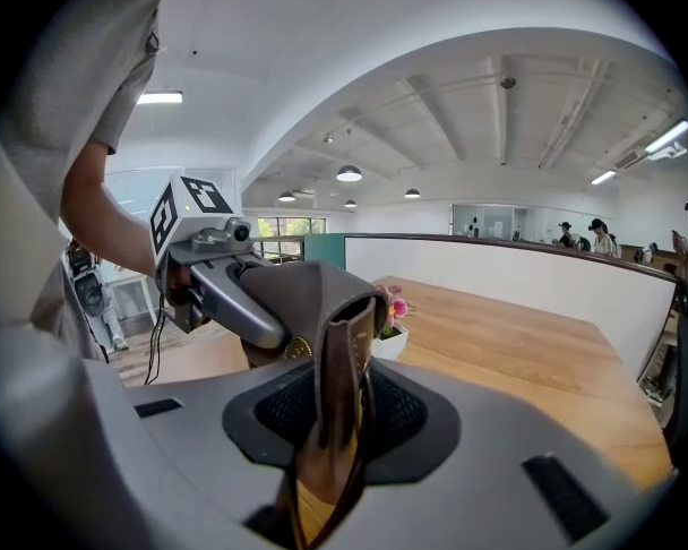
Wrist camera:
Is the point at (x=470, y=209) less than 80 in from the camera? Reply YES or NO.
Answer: NO.
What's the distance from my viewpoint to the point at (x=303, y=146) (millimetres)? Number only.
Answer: 3469
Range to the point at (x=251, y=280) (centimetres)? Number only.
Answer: 14
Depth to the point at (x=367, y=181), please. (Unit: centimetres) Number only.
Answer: 570
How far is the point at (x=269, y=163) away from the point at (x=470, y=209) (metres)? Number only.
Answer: 5.70
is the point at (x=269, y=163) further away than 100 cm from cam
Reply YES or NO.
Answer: YES.
